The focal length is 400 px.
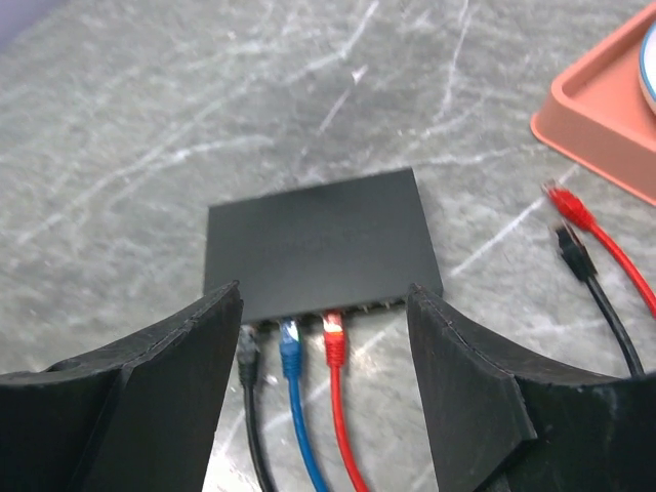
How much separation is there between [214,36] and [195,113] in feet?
0.420

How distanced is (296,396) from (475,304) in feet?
0.423

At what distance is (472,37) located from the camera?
39.6 centimetres

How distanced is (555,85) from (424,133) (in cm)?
10.2

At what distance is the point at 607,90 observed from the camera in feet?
1.031

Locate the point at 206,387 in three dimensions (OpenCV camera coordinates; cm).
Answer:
(-3.6, 4.0, 11.3)

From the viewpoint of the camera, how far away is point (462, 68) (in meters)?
0.377

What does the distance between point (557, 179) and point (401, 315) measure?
0.158 m

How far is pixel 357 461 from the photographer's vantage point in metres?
0.234

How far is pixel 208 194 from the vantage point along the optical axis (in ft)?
1.161

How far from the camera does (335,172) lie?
1.120 ft

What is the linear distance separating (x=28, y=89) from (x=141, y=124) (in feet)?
0.653

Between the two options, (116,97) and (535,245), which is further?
(116,97)

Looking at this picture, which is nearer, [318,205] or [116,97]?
[318,205]

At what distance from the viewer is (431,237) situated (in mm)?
296

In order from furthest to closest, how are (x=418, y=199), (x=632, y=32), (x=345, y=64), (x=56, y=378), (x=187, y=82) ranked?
(x=187, y=82), (x=345, y=64), (x=632, y=32), (x=418, y=199), (x=56, y=378)

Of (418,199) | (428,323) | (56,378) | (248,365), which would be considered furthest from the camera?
(418,199)

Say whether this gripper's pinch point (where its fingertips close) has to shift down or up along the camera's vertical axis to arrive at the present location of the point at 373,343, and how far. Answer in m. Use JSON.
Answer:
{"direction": "down", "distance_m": 0.047}

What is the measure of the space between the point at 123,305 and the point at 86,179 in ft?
0.513

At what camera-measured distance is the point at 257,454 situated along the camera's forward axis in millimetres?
239

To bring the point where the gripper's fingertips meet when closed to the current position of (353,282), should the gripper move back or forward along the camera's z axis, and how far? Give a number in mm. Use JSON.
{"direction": "forward", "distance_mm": 113}

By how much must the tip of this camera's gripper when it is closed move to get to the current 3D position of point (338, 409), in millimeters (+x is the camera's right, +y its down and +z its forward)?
(7, 80, 91)

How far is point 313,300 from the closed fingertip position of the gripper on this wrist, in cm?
11.4

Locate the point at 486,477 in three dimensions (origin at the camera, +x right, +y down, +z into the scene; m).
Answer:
(0.027, 0.042, 0.073)

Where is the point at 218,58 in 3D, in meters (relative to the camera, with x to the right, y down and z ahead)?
(-0.131, -0.208, 0.450)

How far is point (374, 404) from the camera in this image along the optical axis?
24.7 cm

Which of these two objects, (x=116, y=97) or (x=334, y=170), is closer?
(x=334, y=170)
